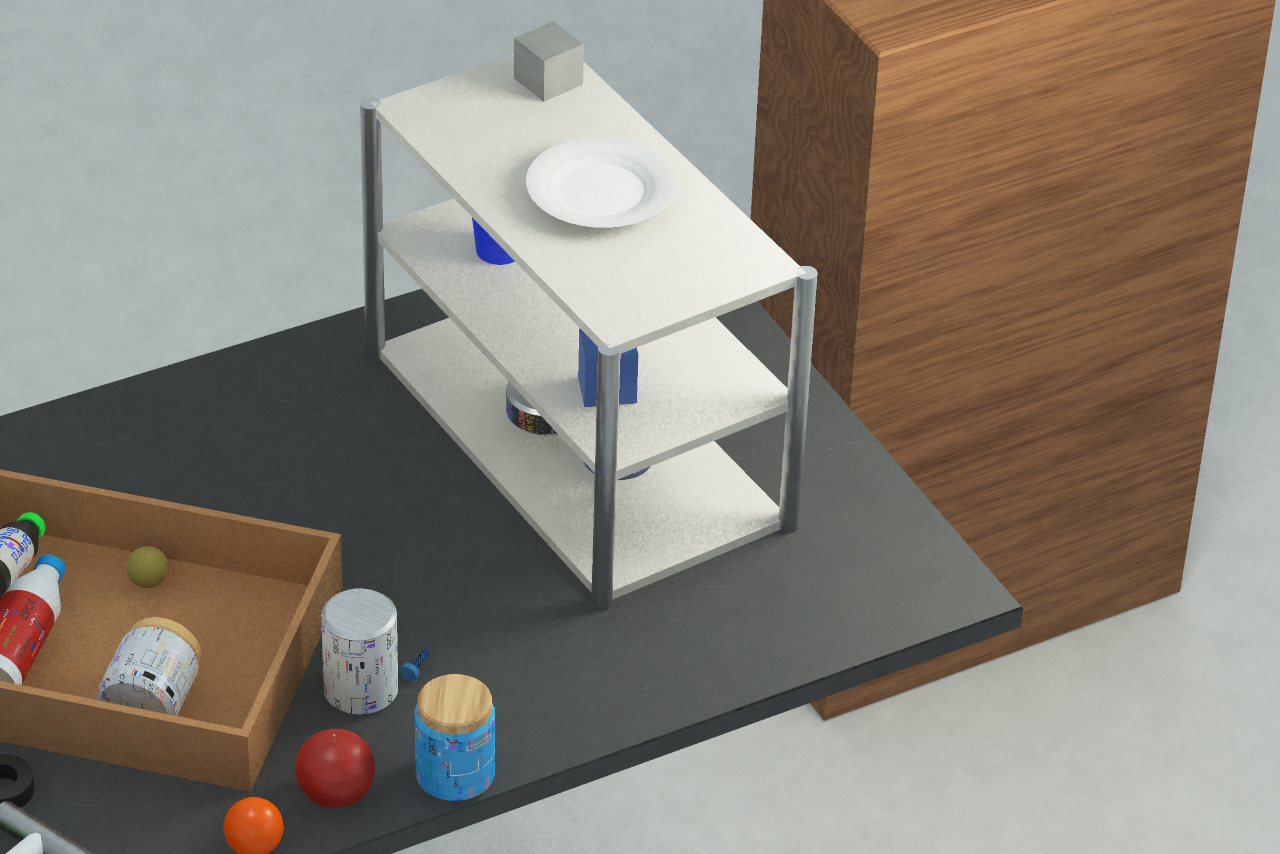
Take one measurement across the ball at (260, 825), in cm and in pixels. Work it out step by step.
Actual size ≈ 5.5 cm
Opposite edges: (224, 825), (282, 825)
Size in pixels = 282 - 224 = 58 px
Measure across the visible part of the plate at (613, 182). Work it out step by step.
Actual size ≈ 15.2 cm
Opposite edges: (526, 182), (676, 182)
Size in pixels = 676 - 526 = 150 px
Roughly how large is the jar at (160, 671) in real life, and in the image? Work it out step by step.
Actual size ≈ 8.0 cm
Opposite edges: (116, 651), (190, 686)
Size in pixels = sqrt((190 - 116)^2 + (686 - 651)^2) = 82 px
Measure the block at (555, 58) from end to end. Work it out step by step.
Actual size ≈ 8.2 cm
Opposite edges: (514, 76), (583, 46)
Size in pixels = sqrt((583 - 514)^2 + (76 - 46)^2) = 75 px
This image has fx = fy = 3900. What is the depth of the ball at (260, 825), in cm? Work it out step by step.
Distance from the camera = focal length * actual size / size in pixels = 3900 * 5.5 / 58 = 369.8 cm
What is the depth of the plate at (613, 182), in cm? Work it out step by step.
Distance from the camera = focal length * actual size / size in pixels = 3900 * 15.2 / 150 = 395.2 cm
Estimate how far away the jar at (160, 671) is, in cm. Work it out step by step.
Distance from the camera = focal length * actual size / size in pixels = 3900 * 8.0 / 82 = 380.5 cm
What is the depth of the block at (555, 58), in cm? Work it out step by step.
Distance from the camera = focal length * actual size / size in pixels = 3900 * 8.2 / 75 = 426.4 cm
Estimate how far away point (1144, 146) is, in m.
4.661
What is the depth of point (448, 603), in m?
3.995
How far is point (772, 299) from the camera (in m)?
4.799
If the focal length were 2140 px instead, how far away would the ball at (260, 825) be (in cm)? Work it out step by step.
Distance from the camera = focal length * actual size / size in pixels = 2140 * 5.5 / 58 = 202.9 cm
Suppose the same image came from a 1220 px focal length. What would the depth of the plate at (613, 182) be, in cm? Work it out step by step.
Distance from the camera = focal length * actual size / size in pixels = 1220 * 15.2 / 150 = 123.6 cm
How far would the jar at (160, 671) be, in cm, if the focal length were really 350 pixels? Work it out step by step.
Distance from the camera = focal length * actual size / size in pixels = 350 * 8.0 / 82 = 34.1 cm
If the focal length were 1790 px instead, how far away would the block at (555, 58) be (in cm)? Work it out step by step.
Distance from the camera = focal length * actual size / size in pixels = 1790 * 8.2 / 75 = 195.7 cm
